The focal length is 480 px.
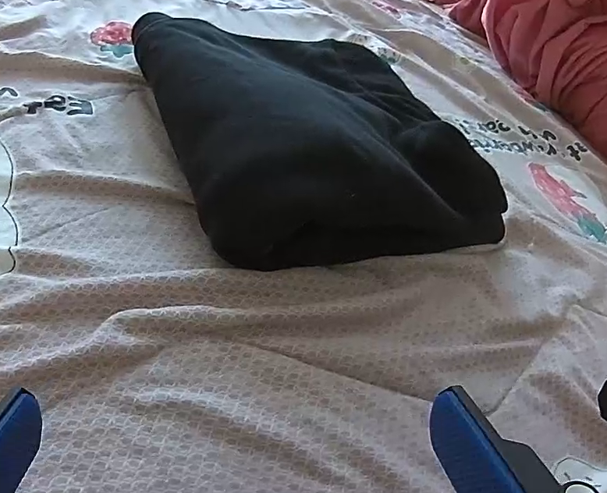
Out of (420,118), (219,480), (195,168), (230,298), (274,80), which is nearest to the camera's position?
(219,480)

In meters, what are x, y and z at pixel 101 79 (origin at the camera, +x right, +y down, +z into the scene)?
(-0.153, -0.132, 0.333)

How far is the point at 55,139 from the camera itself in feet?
0.873

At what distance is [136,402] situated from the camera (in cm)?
16.5

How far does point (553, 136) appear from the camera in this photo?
0.534 meters

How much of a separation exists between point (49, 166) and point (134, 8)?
29.6 cm

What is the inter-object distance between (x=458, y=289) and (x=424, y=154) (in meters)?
0.084

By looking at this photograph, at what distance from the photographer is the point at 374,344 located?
0.727ft

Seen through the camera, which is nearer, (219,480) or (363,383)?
(219,480)

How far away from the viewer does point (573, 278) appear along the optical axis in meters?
0.316

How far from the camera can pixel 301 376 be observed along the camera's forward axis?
0.650ft

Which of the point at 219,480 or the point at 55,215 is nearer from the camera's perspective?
the point at 219,480

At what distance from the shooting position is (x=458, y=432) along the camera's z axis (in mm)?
97

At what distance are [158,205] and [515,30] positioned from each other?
25.52 inches

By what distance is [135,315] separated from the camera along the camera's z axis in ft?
0.617

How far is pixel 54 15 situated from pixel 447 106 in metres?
0.419

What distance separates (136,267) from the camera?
0.216 m

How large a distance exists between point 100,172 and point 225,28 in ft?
0.937

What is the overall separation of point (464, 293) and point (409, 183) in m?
0.072

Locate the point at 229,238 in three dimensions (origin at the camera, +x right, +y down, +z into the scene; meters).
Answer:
(-0.034, -0.004, 0.223)

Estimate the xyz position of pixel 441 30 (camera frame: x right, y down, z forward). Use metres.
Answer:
(0.250, -0.371, 0.755)

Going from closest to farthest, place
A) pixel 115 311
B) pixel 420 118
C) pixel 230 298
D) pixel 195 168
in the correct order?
pixel 115 311, pixel 230 298, pixel 195 168, pixel 420 118

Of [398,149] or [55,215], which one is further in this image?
[398,149]
